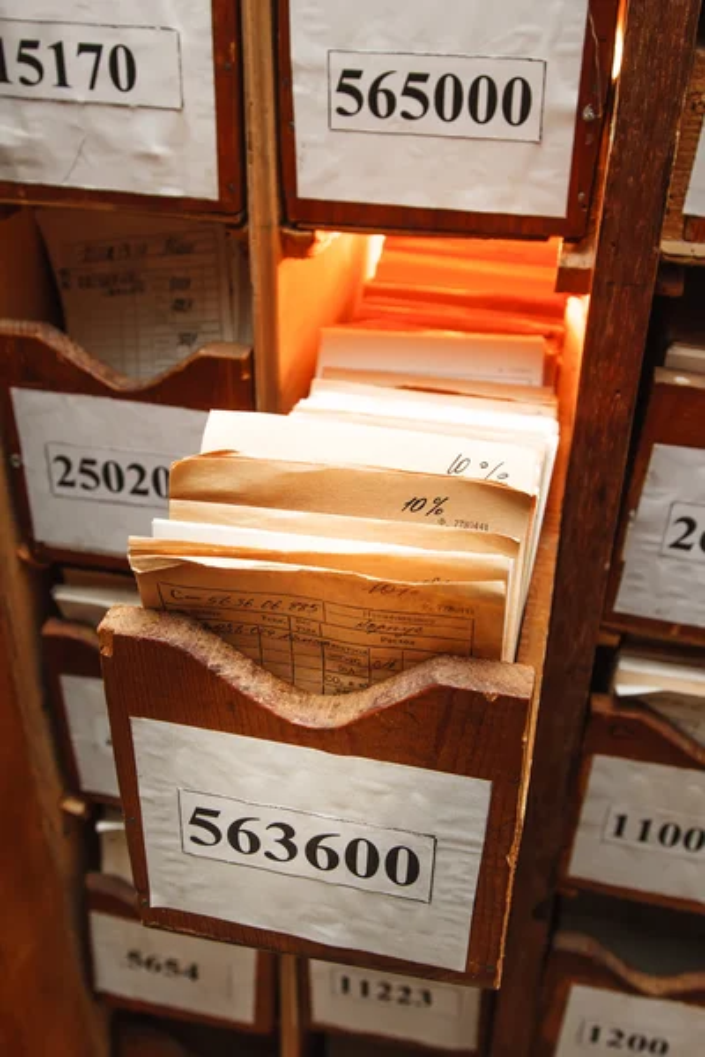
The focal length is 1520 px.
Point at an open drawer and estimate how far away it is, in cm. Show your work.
Pixel: (319, 802)
Endpoints: (111, 728), (513, 869)
Size in pixels = √((513 - 111)² + (869 - 728)²) = 426 px
Actual size ≈ 16.7 cm
Distance from the camera = focal length · actual size / size in pixels = 1520 · 16.7 / 426 = 59.6 cm
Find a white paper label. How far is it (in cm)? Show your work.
Pixel: (312, 842)
Endpoints: (140, 793), (474, 885)
Size in pixels = √((474 - 140)² + (885 - 793)²) = 346 px
Actual size ≈ 13.9 cm
Distance from the camera = focal length · actual size / size in pixels = 1520 · 13.9 / 346 = 61.1 cm
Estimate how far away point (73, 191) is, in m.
0.750
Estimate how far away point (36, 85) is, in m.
0.723
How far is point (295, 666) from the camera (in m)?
0.594
